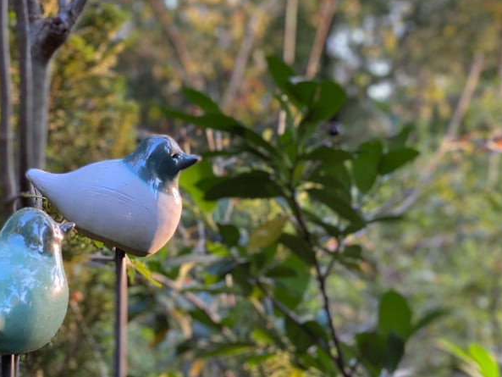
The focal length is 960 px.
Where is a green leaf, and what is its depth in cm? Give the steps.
Position in the image: (240, 186)
Opposite edges: (199, 186), (278, 185)
Size in pixels = √((278 − 199)² + (186 − 185)²) = 79 px
Physical size ≈ 7.1 cm
Depth = focal length × physical size ÷ size in pixels = 960 × 7.1 ÷ 79 = 86.3 cm
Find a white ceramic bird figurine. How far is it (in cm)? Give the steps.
Position in the image: (123, 195)
Opposite edges: (53, 203), (179, 190)
Size in pixels = √((179 − 53)² + (203 − 190)²) = 127 px
Physical size ≈ 8.3 cm
Depth = focal length × physical size ÷ size in pixels = 960 × 8.3 ÷ 127 = 62.7 cm
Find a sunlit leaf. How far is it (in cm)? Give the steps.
Position in the image: (193, 181)
Opposite edges: (195, 164), (203, 210)
Size in pixels = √((203 − 195)² + (210 − 164)²) = 47 px
Physical size ≈ 4.4 cm
Depth = focal length × physical size ÷ size in pixels = 960 × 4.4 ÷ 47 = 89.9 cm
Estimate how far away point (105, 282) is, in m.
1.10
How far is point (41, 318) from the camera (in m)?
0.60
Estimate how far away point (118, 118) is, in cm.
114.7
